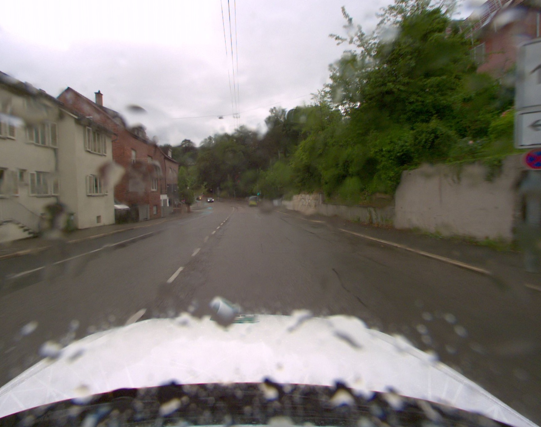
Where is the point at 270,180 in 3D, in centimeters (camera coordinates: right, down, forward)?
(-58, -678, 6281)

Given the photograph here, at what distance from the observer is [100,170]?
18234 millimetres

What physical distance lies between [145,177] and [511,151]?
25.4 m

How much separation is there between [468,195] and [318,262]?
6110mm

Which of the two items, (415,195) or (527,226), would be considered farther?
(415,195)

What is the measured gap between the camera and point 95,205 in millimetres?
17635

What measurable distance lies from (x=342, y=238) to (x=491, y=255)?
16.4ft

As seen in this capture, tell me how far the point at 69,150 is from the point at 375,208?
56.6ft

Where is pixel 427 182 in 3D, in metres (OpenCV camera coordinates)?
(6.00, -1.22, 12.64)

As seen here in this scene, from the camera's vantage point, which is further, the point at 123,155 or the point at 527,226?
the point at 123,155

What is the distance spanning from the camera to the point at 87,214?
16666 mm

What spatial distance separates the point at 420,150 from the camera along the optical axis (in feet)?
41.8

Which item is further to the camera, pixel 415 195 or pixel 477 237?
pixel 415 195

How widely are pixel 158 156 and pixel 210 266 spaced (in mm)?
38060

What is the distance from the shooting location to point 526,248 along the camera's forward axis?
28.4 ft

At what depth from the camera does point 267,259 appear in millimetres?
7976

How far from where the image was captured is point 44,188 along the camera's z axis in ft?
50.2

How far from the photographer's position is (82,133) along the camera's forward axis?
15.9 m

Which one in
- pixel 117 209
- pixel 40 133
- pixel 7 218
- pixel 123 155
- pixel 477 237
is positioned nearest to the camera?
pixel 477 237

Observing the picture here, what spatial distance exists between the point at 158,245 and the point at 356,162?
13402 mm

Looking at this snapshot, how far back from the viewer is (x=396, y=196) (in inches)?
592

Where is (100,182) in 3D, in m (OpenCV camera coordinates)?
(-11.53, -2.06, 18.67)

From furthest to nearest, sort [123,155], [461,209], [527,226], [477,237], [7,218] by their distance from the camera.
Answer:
[123,155] → [7,218] → [461,209] → [477,237] → [527,226]
